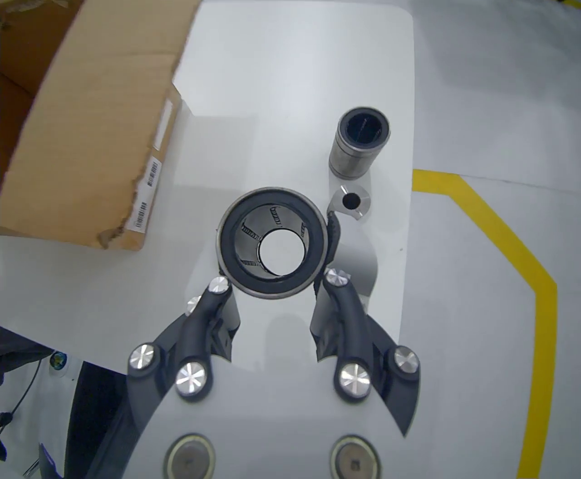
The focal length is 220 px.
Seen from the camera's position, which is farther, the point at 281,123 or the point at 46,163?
the point at 281,123

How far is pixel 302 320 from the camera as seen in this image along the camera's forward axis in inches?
9.73

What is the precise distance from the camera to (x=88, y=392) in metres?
0.482

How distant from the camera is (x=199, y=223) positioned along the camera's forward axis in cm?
28.0

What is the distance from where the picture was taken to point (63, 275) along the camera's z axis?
287mm

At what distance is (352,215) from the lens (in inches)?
8.31

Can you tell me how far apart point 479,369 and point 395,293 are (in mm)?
870

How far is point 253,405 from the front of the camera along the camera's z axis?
2.11 inches

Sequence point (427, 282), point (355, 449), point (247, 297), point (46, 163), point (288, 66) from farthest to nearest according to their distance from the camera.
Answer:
1. point (427, 282)
2. point (288, 66)
3. point (247, 297)
4. point (46, 163)
5. point (355, 449)

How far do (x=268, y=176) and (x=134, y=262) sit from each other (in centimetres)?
20.8

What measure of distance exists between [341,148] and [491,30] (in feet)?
5.807

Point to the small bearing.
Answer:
(358, 142)

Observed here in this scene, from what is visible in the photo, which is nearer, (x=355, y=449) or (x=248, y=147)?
(x=355, y=449)

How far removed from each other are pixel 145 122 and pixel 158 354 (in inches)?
4.72

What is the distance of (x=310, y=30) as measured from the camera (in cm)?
31.5

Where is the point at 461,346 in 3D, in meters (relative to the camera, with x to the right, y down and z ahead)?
(0.657, 0.420, 0.733)

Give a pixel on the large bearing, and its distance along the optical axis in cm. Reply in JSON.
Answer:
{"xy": [253, 227], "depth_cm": 11.5}

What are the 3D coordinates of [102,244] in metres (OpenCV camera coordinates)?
(-0.092, 0.006, 0.108)

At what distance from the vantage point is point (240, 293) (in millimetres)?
260
